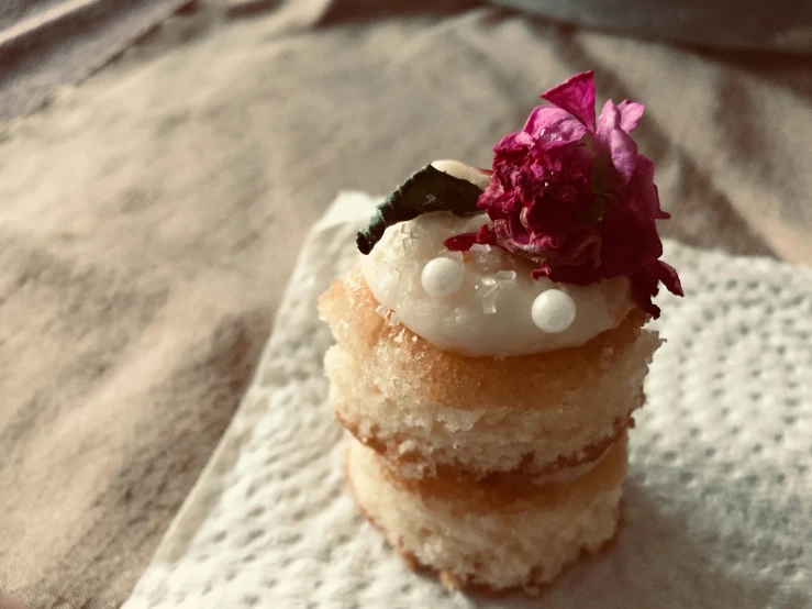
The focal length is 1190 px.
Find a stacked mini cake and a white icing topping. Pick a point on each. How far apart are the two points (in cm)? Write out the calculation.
Stacked mini cake: pixel (500, 350), depth: about 13.1 cm
White icing topping: pixel (481, 294), depth: about 13.1 cm
Difference across the image: about 0.7 cm
Depth difference = 13.1 - 13.1 = 0.0 cm
Total distance = sqrt(difference across the image^2 + depth difference^2) = sqrt(0.7^2 + 0.0^2) = 0.7 cm
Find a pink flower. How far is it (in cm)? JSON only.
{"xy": [578, 195], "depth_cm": 12.8}
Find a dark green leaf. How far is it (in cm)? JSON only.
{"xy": [420, 202], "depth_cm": 13.6}
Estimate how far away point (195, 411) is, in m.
0.175
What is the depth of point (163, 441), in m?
0.171
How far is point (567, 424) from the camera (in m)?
0.135
